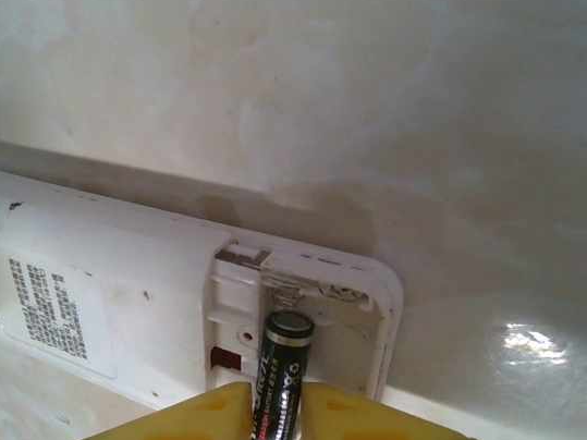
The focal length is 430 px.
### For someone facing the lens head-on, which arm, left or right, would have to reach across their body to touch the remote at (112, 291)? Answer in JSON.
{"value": "left"}

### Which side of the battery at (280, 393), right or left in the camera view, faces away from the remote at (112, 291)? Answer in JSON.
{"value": "right"}

